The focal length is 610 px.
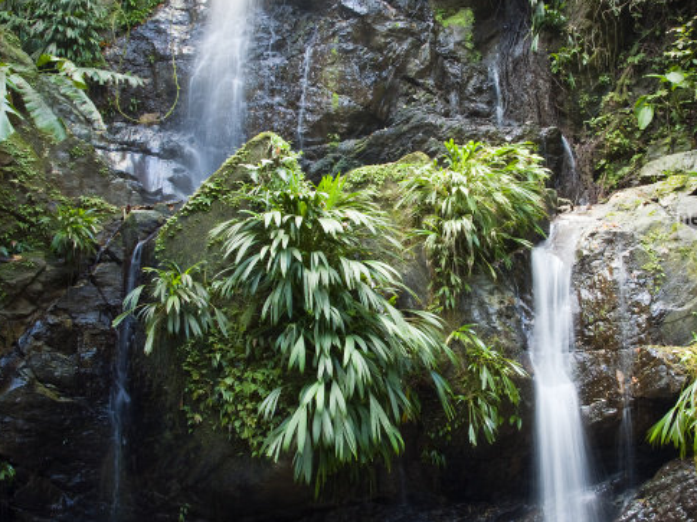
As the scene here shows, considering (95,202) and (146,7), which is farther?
(146,7)

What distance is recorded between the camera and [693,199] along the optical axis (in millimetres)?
6529

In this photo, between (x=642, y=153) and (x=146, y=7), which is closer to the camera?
(x=642, y=153)

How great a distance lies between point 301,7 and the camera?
10393mm

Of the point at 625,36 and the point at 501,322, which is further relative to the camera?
the point at 625,36

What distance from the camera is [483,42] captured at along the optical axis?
991cm

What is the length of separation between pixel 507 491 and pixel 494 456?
1.23 ft

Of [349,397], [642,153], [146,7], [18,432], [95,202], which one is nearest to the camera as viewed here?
[349,397]

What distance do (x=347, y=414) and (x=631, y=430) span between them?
245 centimetres

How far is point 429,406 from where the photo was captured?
5.21 meters

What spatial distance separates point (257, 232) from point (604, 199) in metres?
5.63

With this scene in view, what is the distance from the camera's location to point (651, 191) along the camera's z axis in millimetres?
6973

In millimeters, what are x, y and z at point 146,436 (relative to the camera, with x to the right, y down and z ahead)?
(-1693, 1481, 5587)

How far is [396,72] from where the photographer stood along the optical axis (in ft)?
31.1

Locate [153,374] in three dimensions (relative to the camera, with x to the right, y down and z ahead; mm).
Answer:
(-1661, 970, 5634)

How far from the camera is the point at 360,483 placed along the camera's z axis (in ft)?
17.0

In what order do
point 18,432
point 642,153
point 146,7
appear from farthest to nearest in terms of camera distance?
point 146,7
point 642,153
point 18,432

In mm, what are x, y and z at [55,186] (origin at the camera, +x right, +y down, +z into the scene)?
(-3057, -809, 6844)

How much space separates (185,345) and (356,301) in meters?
1.57

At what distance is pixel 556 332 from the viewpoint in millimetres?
5583

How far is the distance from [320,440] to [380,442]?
0.44 metres

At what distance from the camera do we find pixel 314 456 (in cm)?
472

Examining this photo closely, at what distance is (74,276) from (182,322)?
1.64 m
